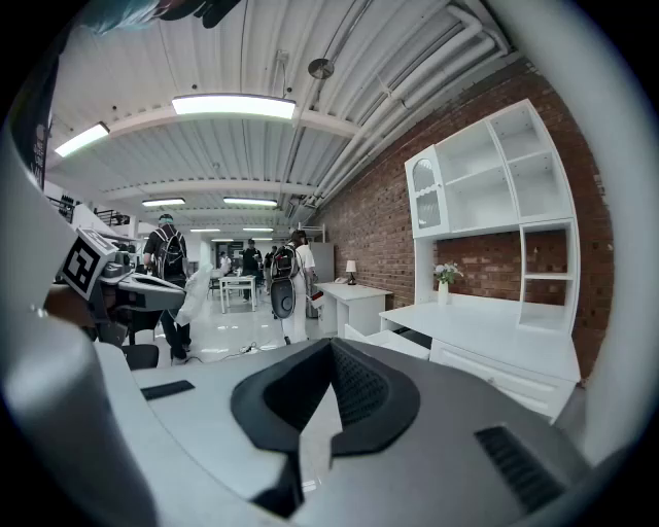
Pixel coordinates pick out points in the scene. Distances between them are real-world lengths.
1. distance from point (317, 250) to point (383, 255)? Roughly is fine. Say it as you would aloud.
one hundred forty-five centimetres
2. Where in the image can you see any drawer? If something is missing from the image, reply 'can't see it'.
(386, 340)
